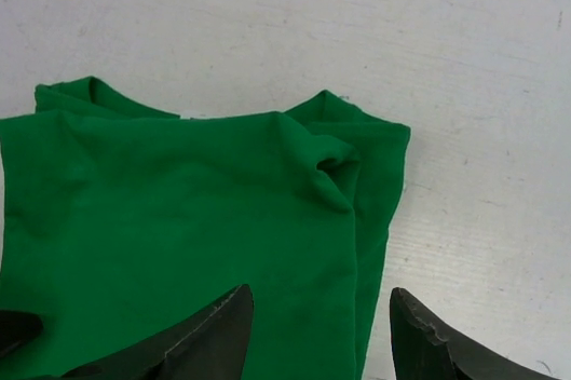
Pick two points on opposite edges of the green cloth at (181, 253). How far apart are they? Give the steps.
Actual size ≈ 23.6 cm
Opposite edges: (5, 237), (381, 273)
Size in the image = √((381 - 5)² + (273 - 237)²) = 378 px
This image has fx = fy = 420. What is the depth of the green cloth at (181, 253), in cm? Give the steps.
Depth = focal length · actual size / size in the image = 420 · 23.6 / 378 = 26.2 cm
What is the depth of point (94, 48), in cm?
30.1
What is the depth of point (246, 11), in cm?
30.5
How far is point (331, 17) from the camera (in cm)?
30.4
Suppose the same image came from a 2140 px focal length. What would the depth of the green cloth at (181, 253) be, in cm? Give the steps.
Depth = focal length · actual size / size in the image = 2140 · 23.6 / 378 = 133.6 cm
